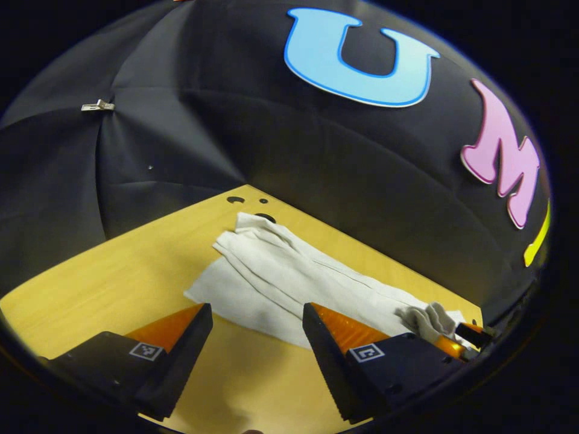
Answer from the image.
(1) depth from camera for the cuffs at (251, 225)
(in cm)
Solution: 33.1
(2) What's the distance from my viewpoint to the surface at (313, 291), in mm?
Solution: 280
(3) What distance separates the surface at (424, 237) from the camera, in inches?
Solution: 15.5
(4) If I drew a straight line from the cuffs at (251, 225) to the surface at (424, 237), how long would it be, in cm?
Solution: 41.2
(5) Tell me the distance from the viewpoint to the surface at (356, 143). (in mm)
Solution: 345
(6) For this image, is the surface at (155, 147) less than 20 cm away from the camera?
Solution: no
